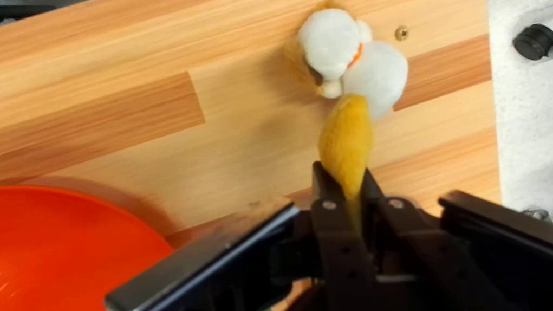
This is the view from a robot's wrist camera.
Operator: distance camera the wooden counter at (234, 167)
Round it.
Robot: about 24 cm
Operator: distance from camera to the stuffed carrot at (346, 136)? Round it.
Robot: about 16 cm
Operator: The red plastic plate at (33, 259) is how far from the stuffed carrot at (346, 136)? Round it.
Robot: about 20 cm
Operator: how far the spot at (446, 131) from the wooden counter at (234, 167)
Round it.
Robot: about 14 cm
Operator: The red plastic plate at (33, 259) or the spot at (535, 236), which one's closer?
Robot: the spot at (535, 236)
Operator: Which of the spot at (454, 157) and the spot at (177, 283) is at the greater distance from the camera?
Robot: the spot at (454, 157)
